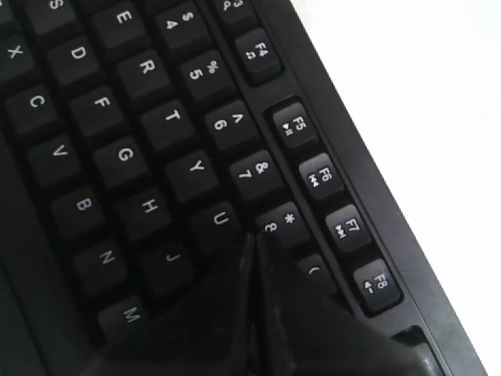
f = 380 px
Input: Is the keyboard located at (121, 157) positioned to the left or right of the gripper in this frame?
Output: left
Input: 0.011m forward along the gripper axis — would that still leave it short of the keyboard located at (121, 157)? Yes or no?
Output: Yes
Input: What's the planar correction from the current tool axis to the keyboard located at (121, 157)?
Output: 0.044m left; 0.033m up
